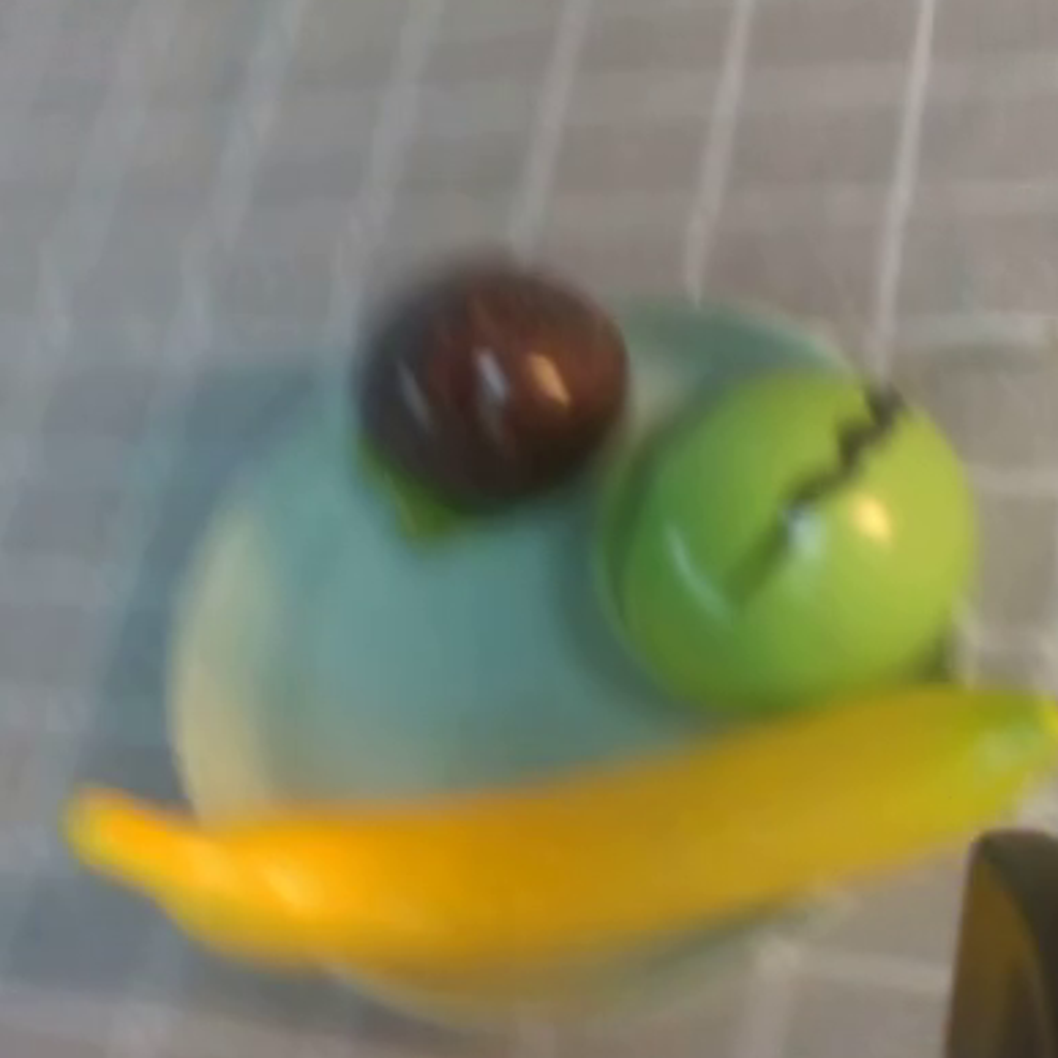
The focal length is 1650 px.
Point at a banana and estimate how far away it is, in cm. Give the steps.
Position in the image: (601, 857)
Edges: (151, 895), (1028, 789)
Size in the image = sqrt((1028 - 151)^2 + (895 - 789)^2) = 883 px
Physical size: about 17.4 cm
Depth = focal length * physical size / size in the image = 1650 * 17.4 / 883 = 32.5 cm
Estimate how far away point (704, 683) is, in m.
0.338
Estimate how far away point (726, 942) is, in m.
0.351
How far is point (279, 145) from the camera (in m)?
0.497
